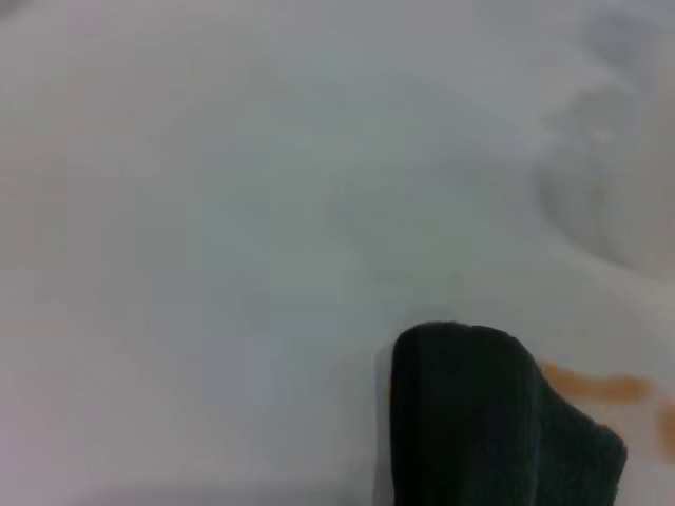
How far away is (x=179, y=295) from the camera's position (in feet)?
0.80

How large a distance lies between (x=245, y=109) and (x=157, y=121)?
40 mm

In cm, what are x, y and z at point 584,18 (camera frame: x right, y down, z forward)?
(14.3, -13.4, 36.5)

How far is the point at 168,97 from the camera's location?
0.30m

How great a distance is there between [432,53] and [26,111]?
0.650 ft

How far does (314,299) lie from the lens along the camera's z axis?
0.815ft

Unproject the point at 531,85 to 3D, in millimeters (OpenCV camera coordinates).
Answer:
(102, -87, 329)

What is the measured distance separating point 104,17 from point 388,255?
0.634ft

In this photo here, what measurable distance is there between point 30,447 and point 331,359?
103 mm

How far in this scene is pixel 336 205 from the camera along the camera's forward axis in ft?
0.90

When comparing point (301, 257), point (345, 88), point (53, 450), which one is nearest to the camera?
point (53, 450)

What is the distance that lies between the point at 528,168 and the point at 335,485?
0.17 metres

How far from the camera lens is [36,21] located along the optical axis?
32.0 cm

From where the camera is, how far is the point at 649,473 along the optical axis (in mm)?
222

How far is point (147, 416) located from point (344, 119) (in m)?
0.16

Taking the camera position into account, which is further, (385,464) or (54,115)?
(54,115)

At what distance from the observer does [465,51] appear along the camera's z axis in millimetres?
339

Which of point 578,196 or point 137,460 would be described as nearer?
point 137,460

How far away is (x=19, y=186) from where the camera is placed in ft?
0.87

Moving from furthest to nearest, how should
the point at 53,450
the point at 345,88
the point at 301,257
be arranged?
the point at 345,88 → the point at 301,257 → the point at 53,450

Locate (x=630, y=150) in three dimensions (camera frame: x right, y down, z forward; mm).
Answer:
(143, -51, 310)

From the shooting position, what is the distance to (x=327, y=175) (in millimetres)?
284

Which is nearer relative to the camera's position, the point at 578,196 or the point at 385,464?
the point at 385,464
